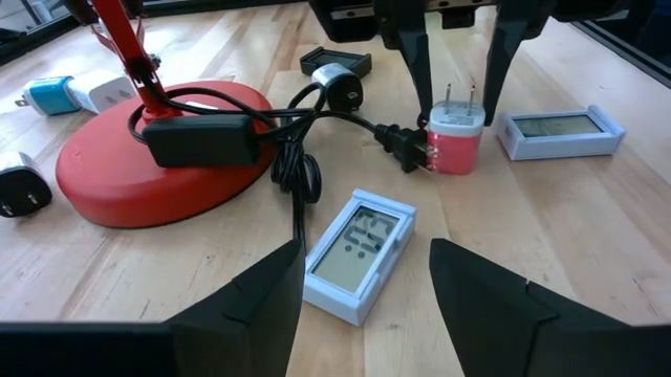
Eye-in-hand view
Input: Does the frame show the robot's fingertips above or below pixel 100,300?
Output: above
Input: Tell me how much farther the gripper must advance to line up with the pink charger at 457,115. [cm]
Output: 9.9 cm
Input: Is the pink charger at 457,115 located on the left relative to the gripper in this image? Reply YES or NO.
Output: NO
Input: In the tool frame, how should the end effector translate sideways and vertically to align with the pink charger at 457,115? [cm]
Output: 5.7 cm right / 3.0 cm up
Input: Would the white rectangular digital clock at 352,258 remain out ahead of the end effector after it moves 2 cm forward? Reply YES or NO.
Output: YES
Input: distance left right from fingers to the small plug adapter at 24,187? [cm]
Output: 20.8 cm left
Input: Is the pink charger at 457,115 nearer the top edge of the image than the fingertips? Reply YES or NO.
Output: YES
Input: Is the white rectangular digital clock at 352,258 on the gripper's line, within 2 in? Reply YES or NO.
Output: YES
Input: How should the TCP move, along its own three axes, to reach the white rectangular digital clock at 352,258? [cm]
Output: 0.4 cm left / 2.5 cm down / 3.6 cm forward
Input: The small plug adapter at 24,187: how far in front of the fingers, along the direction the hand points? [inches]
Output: 4.0 in
